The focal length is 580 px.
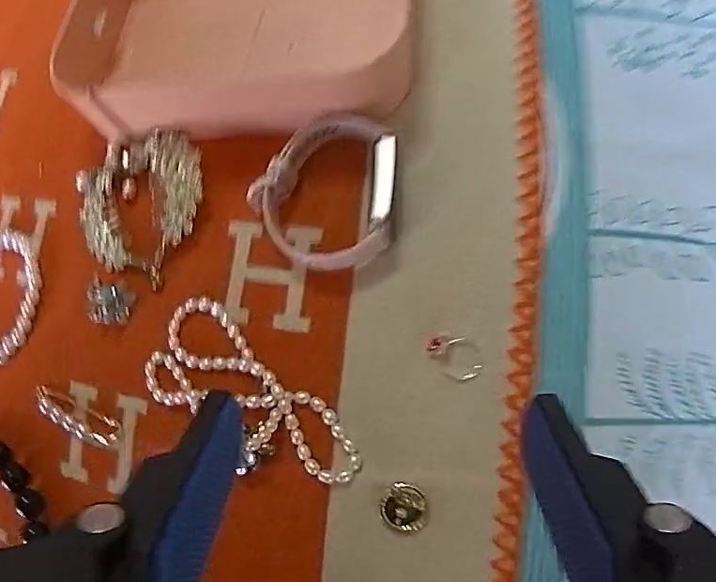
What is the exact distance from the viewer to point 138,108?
0.241 m

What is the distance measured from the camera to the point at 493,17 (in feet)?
0.908

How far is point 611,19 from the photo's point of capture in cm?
26.7

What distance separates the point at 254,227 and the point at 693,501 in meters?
0.230

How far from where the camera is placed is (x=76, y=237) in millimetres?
281

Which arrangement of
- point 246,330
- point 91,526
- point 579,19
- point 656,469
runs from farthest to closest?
1. point 579,19
2. point 246,330
3. point 656,469
4. point 91,526

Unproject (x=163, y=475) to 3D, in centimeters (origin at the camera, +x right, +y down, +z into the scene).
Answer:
(-3.2, 3.0, 8.7)

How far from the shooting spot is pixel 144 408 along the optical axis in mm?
248

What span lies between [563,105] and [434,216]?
87mm

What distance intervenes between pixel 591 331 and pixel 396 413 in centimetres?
8.8

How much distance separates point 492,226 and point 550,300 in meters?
0.041

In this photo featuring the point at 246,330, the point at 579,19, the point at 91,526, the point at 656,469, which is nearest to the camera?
the point at 91,526

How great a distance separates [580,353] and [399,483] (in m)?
0.091

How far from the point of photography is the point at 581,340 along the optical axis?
225mm

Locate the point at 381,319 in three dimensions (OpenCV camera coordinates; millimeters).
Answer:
(10, 12, 241)

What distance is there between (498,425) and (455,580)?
0.066m

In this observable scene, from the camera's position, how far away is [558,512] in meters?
0.091

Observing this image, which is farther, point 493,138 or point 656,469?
point 493,138

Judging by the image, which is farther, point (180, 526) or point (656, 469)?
point (656, 469)

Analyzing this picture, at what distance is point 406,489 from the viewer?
0.722 ft

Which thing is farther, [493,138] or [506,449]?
[493,138]

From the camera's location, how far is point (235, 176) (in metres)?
0.273

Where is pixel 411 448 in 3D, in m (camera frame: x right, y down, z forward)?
(0.021, 0.063, 0.224)
